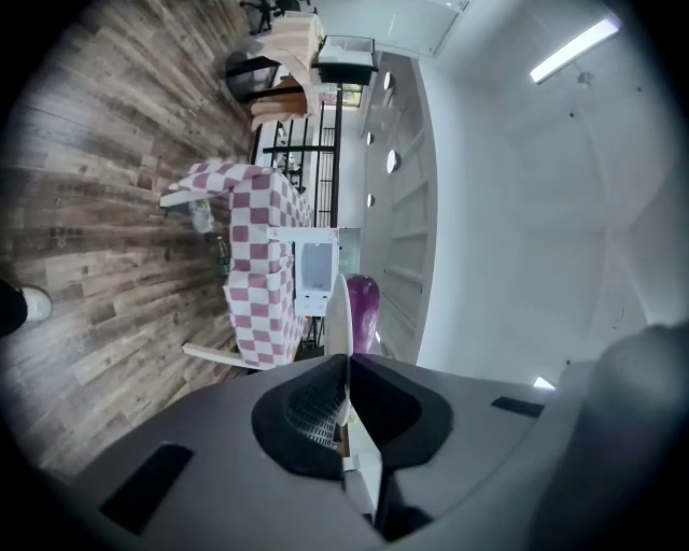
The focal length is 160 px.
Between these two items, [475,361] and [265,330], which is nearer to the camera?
[265,330]

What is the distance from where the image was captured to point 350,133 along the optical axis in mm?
6331

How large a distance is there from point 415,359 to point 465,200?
229.9 cm

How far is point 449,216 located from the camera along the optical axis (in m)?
1.735

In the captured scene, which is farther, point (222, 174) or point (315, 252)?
point (315, 252)

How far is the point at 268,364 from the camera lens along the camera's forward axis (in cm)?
73.5

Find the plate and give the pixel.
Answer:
[337,312]

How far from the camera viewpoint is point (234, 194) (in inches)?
22.91

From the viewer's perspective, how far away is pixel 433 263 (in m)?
1.819

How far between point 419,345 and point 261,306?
2.109 meters

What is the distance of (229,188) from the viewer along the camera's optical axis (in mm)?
575

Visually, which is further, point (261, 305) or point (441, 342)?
point (441, 342)

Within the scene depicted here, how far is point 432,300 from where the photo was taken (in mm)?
1893

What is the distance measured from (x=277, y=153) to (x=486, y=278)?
329.8cm

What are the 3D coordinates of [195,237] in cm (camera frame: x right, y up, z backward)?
(-109.1, 26.5, -92.8)

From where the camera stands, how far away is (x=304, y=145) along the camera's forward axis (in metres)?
1.624

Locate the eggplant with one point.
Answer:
(364, 307)

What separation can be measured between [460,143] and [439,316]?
2411mm

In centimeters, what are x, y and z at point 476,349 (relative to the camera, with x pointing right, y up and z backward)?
(221.1, -127.5, -214.0)
